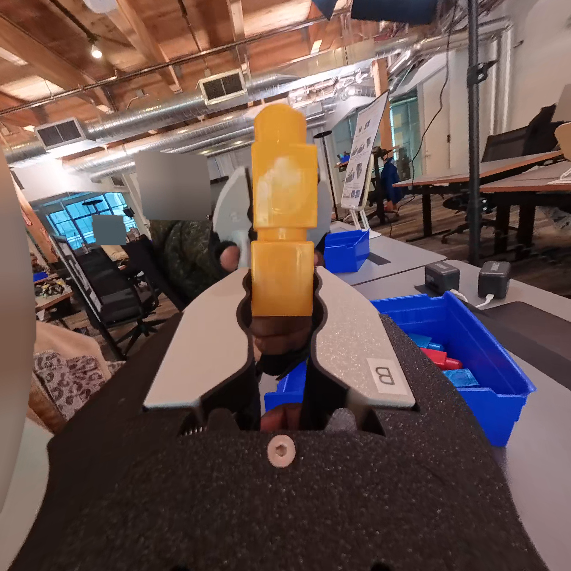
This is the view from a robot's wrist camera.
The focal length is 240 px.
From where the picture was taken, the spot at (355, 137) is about 122cm away.
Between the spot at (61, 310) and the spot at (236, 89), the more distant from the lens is the spot at (236, 89).
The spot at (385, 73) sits 443cm from the camera.
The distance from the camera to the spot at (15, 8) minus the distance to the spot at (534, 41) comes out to -117cm.
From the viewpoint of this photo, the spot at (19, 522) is 19cm away.
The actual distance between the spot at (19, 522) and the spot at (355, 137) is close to 151cm.
